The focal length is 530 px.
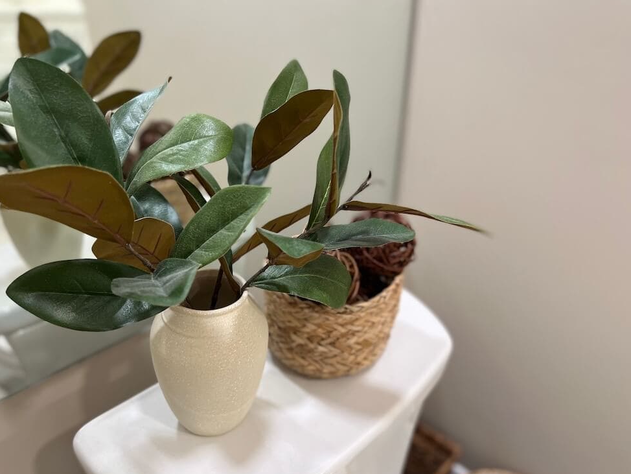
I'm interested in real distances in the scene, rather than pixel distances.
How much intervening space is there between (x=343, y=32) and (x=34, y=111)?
0.61 meters

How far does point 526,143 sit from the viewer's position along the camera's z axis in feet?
2.55

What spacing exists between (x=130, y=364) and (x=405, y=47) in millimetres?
662

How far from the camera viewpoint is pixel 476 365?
98 cm

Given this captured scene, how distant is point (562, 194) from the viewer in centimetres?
76

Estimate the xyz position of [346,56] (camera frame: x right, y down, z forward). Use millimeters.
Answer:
(51, -300, 880)

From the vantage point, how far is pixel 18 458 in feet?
2.08

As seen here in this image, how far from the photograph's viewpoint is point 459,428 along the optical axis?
1075mm

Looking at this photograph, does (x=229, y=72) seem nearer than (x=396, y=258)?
No

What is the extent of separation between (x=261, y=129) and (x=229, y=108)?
16.3 inches

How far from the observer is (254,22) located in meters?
0.81

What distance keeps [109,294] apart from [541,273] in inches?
25.6

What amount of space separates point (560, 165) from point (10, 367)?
0.78 meters

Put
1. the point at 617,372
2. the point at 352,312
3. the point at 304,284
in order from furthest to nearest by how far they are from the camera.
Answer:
the point at 617,372, the point at 352,312, the point at 304,284

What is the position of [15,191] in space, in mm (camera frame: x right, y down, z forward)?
(-181, -27, 318)

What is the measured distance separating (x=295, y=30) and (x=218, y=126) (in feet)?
1.52

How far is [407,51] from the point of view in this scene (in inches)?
35.1

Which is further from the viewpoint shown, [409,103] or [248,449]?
[409,103]

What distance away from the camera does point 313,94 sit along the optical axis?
1.42 ft

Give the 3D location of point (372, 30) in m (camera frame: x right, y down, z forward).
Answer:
(0.09, -0.34, 0.88)

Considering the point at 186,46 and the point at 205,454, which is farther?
the point at 186,46

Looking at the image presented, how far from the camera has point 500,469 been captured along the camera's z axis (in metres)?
1.03

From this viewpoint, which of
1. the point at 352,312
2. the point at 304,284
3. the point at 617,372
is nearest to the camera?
the point at 304,284
